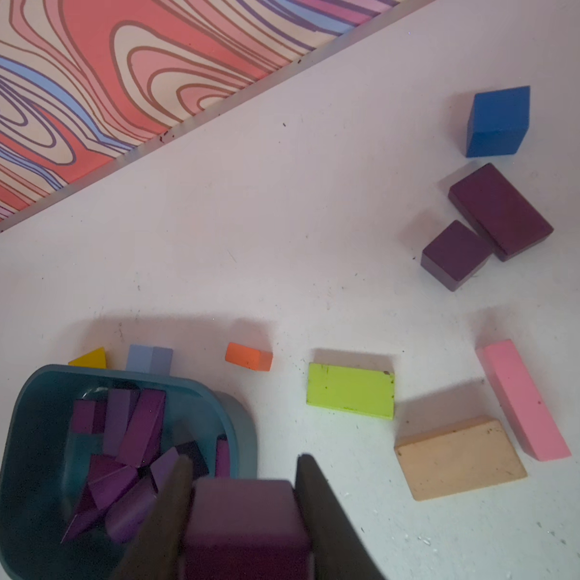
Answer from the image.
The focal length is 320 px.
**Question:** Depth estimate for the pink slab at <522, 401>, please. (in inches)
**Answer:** roughly 7.3 inches

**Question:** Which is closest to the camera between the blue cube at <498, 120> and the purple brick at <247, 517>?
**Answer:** the purple brick

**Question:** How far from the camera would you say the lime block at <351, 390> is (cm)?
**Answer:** roughly 23.7 centimetres

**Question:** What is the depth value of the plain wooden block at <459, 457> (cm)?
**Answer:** roughly 19.1 centimetres

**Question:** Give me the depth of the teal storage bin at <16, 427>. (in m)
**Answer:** roughly 0.317 metres

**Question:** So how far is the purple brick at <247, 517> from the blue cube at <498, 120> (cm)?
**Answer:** roughly 27.6 centimetres

